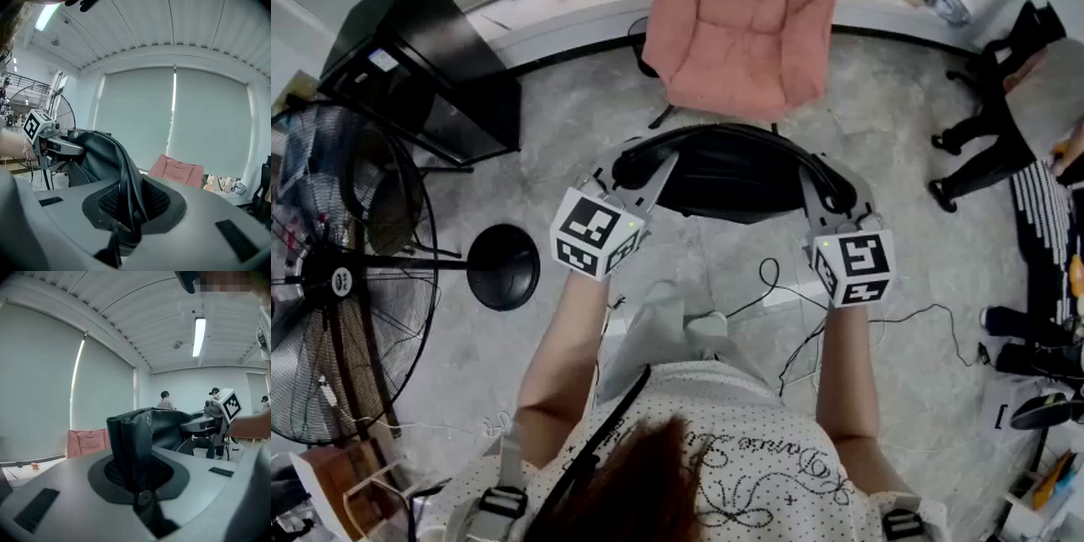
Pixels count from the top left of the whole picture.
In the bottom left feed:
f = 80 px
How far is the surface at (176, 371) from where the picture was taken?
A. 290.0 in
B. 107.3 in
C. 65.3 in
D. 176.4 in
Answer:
B
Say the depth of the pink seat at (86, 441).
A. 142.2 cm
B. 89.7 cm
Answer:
B
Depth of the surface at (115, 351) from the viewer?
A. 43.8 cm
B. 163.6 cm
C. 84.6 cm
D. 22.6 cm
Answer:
B
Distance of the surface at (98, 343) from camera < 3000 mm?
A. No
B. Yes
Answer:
B
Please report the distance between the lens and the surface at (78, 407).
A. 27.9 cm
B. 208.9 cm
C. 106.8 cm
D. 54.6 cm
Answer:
C
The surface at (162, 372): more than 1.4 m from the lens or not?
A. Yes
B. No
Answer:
A
